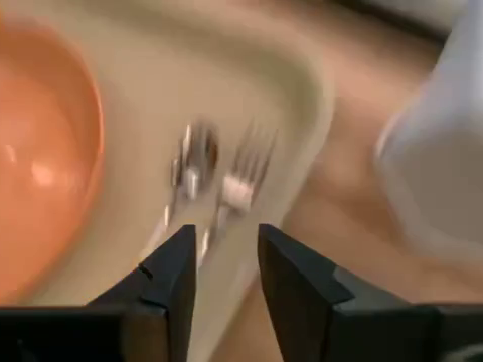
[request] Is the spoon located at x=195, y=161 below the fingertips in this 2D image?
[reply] No.
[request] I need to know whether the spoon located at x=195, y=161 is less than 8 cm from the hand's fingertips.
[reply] No
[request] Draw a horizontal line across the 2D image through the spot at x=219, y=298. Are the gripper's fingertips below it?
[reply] No.
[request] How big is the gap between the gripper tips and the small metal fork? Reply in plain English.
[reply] Straight-line range from the fingertips to the small metal fork: 15.6 cm.
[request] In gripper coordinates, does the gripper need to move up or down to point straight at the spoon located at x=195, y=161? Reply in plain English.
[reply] To aim directly at the spoon located at x=195, y=161, the end effector must shift, in its own frame, down.
